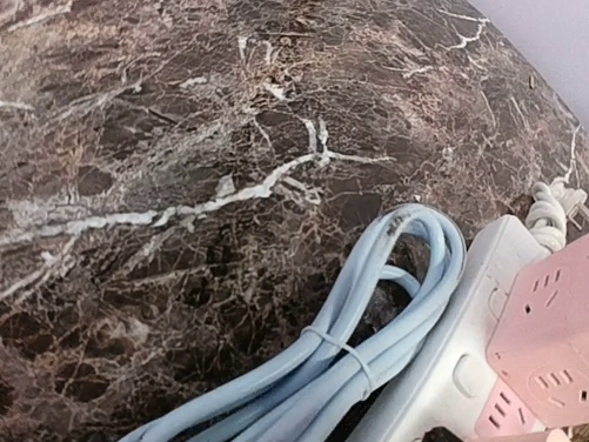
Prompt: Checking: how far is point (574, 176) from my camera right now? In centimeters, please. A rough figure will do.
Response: 33

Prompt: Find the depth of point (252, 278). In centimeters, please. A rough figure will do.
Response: 16

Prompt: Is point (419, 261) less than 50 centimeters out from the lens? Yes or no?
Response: yes

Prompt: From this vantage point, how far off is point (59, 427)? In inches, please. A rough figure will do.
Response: 4

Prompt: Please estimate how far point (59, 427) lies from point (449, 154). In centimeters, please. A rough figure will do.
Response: 26

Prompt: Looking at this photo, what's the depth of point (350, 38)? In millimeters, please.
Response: 280

